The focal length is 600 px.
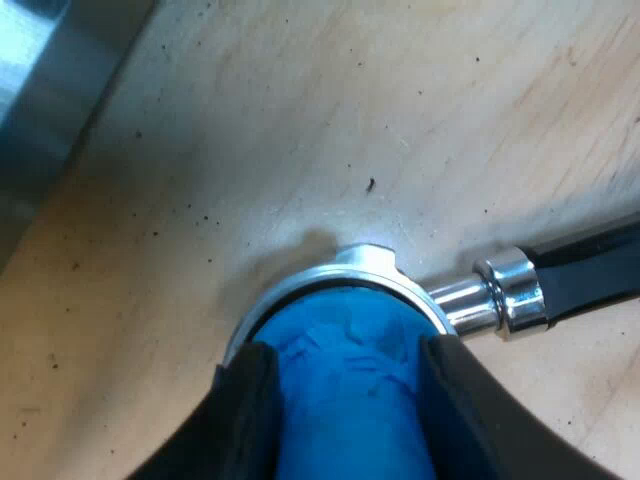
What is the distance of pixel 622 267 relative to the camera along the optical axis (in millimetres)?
172

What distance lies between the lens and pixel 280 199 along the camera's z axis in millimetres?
184

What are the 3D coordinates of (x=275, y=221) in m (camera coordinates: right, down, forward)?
(-0.016, -0.010, 0.184)

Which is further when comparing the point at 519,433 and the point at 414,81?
the point at 414,81

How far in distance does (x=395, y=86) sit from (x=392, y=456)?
0.425ft

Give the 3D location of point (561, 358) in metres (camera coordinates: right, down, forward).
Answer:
(0.076, 0.034, 0.200)

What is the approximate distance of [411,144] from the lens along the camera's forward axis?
0.620 ft

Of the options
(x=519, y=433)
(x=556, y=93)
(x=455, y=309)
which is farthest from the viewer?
(x=556, y=93)

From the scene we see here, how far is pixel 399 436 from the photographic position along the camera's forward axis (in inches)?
3.60

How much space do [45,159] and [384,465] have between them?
112 millimetres

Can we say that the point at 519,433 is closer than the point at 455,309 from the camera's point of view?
Yes

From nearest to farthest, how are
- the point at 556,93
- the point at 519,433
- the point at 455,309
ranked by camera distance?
the point at 519,433 < the point at 455,309 < the point at 556,93

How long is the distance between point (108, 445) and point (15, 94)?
105 millimetres

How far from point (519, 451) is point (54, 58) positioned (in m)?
0.120

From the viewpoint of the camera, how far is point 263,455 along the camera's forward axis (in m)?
0.094

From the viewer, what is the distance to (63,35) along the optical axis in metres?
0.130

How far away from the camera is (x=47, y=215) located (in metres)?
0.175

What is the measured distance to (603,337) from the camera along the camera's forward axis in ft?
0.660

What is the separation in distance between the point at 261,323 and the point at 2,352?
9.0 centimetres

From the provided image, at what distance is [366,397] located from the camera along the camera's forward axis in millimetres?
101

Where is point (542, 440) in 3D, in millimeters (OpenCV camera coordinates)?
(28, 24, 80)

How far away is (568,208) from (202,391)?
0.129 meters
